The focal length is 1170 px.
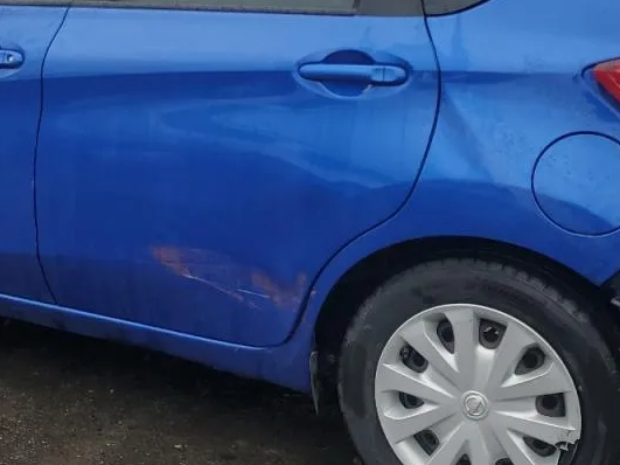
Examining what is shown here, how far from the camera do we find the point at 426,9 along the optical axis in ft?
8.83

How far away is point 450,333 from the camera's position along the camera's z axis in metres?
2.77

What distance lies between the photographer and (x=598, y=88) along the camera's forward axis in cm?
254

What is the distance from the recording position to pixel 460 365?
108 inches

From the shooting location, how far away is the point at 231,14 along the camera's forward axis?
9.41 ft

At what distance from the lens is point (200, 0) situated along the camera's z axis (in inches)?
115

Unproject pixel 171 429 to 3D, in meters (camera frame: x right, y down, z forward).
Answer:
(-0.39, 0.55, 3.33)

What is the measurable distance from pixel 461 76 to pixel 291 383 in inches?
36.2

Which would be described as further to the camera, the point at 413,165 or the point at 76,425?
the point at 76,425

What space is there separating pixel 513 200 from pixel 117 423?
1.38 m

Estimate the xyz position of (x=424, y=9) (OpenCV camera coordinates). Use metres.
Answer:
(0.26, -0.51, 2.69)

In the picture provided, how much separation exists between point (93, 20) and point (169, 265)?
0.67 metres

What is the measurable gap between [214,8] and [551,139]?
35.6 inches

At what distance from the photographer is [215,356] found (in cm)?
308

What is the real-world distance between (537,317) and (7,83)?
1.49m

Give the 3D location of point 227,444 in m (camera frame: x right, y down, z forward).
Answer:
(-0.23, 0.58, 3.28)

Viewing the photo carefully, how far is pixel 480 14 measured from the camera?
2.65 metres

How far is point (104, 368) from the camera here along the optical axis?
3.67 m

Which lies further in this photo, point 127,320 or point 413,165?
point 127,320

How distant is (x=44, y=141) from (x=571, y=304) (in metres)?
1.39

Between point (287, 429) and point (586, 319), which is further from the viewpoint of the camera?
point (287, 429)
